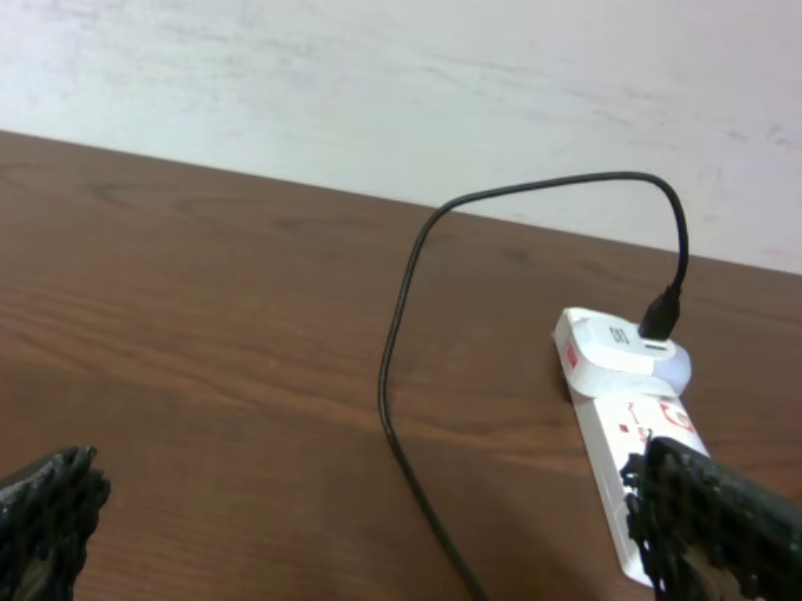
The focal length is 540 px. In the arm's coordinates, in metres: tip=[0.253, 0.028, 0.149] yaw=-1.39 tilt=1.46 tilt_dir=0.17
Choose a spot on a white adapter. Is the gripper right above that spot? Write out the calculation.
White adapter: at (624, 369)
Spot straight below the gripper: below the picture
Gap right in the picture: about 0.170 m
Gap up in the picture: about 0.189 m
Picture right, in the arm's axes = (cos(yaw), sin(yaw)) = (cos(-1.39), sin(-1.39)) = (0.180, -0.984)
Picture up, in the arm's axes = (-sin(yaw), cos(yaw)) = (0.984, 0.180)
Move = gap right * picture right + gap up * picture up = 0.170 * (0.180, -0.984) + 0.189 * (0.984, 0.180) = (0.217, -0.133) m
Goal = tip + move = (0.253, 0.028) + (0.217, -0.133) = (0.470, -0.105) m
Length of the move = sqrt(0.217^2 + (-0.133)^2) = 0.255 m
Lined up (within 0.02 m)? 0.255 >= 0.02, so no
